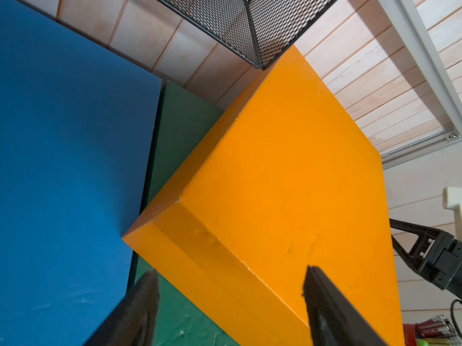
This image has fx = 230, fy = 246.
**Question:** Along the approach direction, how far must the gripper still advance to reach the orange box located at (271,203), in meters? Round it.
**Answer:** 0.08 meters from the fingertips.

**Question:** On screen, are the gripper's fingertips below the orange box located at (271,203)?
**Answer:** Yes.

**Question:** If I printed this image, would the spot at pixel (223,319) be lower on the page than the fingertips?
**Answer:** Yes.

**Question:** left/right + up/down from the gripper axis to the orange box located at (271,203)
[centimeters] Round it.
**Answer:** The gripper should go 3 centimeters to the right and 3 centimeters down.

